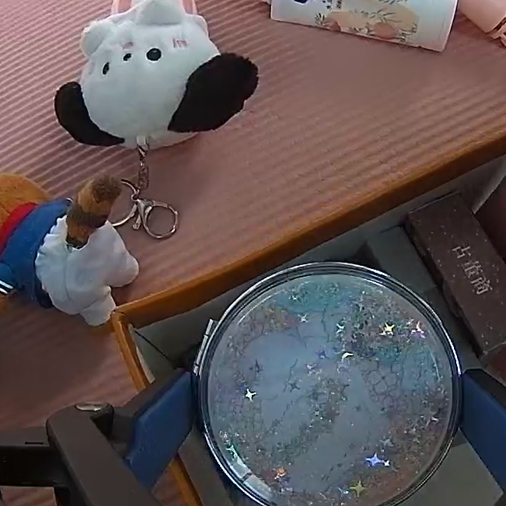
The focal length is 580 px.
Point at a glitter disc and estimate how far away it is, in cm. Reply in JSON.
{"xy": [328, 373], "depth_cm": 12.9}
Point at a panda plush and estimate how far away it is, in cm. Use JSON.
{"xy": [155, 22], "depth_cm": 24.9}
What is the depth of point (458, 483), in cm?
21.9
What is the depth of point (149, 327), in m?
0.180
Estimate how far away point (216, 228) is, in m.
0.275
